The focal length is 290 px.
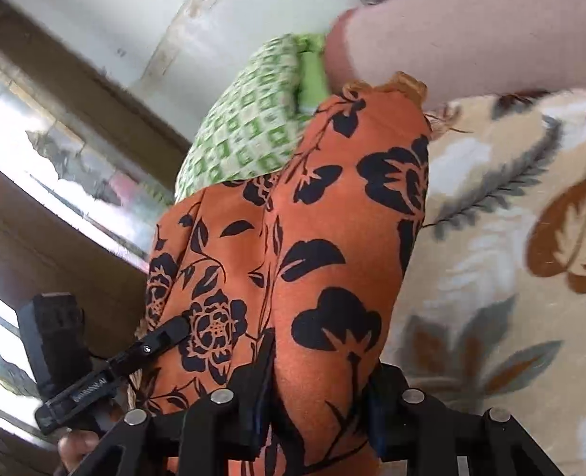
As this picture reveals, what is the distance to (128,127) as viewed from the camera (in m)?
1.040

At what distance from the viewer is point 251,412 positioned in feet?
0.234

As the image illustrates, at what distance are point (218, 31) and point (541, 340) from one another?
3.390 feet

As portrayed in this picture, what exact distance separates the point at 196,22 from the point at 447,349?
103.7 centimetres

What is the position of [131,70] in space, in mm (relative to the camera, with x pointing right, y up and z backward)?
(-673, 698, -938)

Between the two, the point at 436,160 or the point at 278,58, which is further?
the point at 278,58

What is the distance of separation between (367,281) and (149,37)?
1160 millimetres

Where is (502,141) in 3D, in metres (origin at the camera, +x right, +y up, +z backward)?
(0.262, 0.130, -0.292)

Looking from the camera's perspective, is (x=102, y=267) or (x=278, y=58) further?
(x=102, y=267)

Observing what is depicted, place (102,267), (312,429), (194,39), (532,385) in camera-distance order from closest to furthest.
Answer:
(312,429), (532,385), (194,39), (102,267)

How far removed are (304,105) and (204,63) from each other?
0.614m

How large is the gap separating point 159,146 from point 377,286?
49.63 inches

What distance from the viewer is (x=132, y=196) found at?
1.062 metres

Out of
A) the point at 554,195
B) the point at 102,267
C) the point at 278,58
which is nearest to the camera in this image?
the point at 554,195

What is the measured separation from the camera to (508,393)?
162mm

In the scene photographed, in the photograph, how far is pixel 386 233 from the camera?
0.099 m

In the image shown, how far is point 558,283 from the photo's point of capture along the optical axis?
174 millimetres

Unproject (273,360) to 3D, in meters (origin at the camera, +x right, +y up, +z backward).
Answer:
(-0.007, -0.043, -0.098)

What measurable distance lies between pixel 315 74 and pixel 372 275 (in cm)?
56.4

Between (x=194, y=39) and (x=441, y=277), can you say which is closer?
(x=441, y=277)

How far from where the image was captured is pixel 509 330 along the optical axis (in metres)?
0.191

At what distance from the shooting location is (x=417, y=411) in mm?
64

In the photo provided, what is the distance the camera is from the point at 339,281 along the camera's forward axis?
3.70 inches
